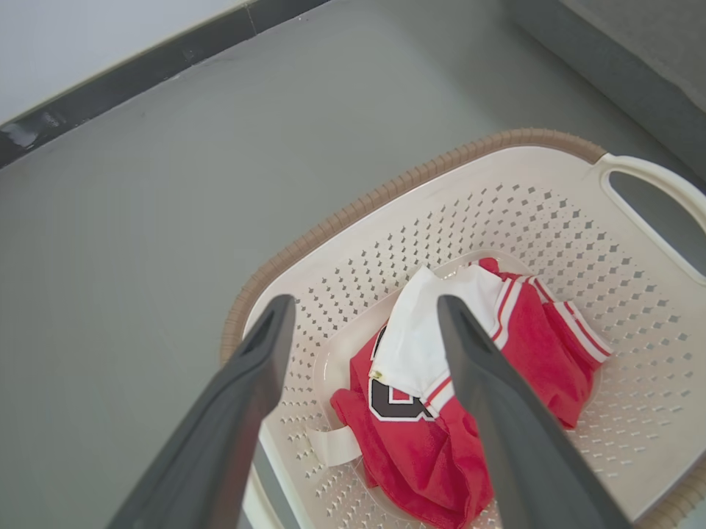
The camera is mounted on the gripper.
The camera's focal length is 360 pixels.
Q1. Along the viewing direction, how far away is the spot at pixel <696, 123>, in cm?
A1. 31.3

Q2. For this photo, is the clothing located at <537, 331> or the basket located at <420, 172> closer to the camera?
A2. basket

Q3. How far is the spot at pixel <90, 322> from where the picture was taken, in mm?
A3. 414

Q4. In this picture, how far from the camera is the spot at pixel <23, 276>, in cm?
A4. 44.9

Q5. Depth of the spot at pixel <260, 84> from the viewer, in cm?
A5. 53.9

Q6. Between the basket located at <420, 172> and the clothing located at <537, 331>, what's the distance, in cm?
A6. 19.2

